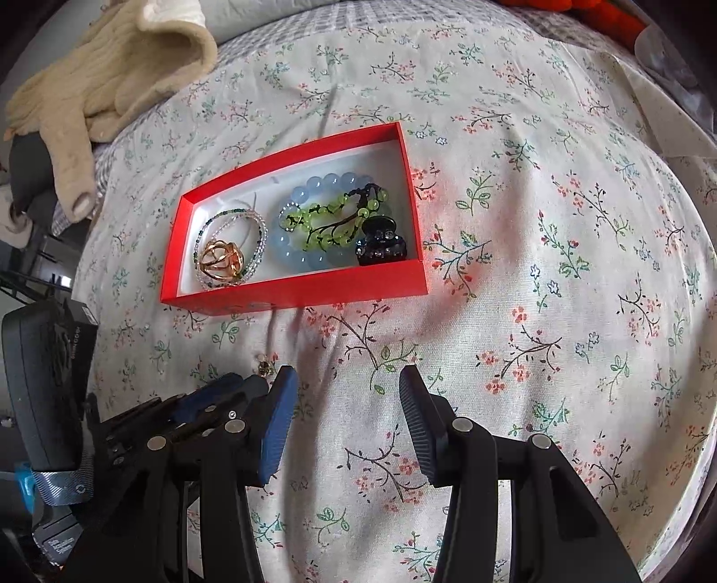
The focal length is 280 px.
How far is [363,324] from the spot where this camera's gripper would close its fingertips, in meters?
0.049

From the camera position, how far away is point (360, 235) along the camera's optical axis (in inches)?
5.33

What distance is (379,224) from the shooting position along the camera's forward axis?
0.125m

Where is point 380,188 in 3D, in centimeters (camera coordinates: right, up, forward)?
(1.5, 6.0, 13.4)

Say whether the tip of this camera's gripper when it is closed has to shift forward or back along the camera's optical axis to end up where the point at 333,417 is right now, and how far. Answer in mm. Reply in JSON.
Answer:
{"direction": "forward", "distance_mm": 31}

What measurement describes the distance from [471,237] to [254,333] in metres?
0.171

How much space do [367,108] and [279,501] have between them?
353mm

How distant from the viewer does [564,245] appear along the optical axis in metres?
0.146

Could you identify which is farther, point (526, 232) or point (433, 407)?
point (526, 232)

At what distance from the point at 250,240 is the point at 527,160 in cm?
21.7

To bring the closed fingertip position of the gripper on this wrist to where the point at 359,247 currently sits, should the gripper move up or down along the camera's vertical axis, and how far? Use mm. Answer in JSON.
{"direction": "up", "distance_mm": 63}

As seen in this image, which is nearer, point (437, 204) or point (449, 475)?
point (449, 475)

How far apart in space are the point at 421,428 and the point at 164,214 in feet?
1.151

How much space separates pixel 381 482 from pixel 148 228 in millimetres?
369

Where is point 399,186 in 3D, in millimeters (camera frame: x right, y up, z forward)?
(26, 63, 140)

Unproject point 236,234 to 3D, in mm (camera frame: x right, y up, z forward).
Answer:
(-83, 50, 185)

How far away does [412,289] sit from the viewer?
156 mm

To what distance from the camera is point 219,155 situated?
281 mm

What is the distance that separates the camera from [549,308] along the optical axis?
0.142 m

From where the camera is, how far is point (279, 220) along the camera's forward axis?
0.162m

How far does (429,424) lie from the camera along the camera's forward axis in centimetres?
7.8

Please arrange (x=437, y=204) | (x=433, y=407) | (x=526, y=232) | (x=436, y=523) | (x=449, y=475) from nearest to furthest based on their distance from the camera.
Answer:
1. (x=449, y=475)
2. (x=433, y=407)
3. (x=436, y=523)
4. (x=526, y=232)
5. (x=437, y=204)

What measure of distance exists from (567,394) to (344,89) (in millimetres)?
366

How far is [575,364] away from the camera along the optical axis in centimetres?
12.8

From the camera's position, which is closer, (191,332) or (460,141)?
(460,141)

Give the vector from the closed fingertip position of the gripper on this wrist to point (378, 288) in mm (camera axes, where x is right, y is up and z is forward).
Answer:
(15, 45, 24)

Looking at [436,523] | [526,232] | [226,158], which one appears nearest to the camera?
[436,523]
